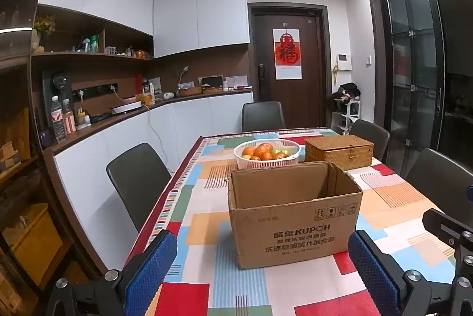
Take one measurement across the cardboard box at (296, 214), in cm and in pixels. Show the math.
Real size ~ 20.3 cm
Edge pixels: (291, 165), (302, 261)
Apparent size = sqrt((302 - 291)**2 + (261 - 165)**2) = 97 px
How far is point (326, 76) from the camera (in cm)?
230.0
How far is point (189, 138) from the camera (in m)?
2.131
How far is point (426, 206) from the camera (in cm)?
48.8
